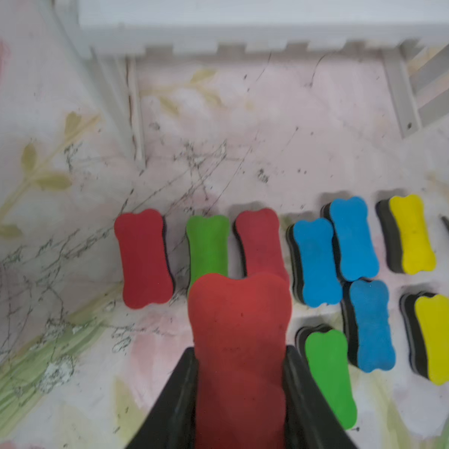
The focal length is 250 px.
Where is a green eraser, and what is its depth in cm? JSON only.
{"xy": [207, 229], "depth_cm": 20.9}
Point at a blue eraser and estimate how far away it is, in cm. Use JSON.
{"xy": [364, 306], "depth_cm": 22.2}
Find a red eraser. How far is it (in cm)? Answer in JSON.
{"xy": [140, 229], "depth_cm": 20.1}
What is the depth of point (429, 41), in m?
0.128
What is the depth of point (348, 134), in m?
0.270
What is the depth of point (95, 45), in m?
0.100
